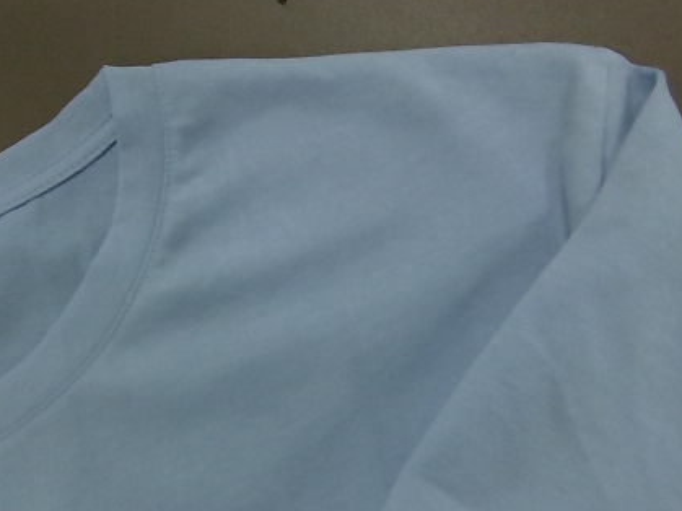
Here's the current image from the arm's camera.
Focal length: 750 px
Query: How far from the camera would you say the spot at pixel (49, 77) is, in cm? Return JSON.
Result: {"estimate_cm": 26.8}
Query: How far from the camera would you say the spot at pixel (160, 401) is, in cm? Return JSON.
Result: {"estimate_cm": 23.2}
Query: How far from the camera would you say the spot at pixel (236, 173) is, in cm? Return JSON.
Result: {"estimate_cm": 25.0}
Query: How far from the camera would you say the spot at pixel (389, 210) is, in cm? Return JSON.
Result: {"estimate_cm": 24.1}
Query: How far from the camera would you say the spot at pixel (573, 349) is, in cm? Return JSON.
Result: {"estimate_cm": 21.5}
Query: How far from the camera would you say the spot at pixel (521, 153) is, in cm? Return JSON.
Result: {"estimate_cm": 24.2}
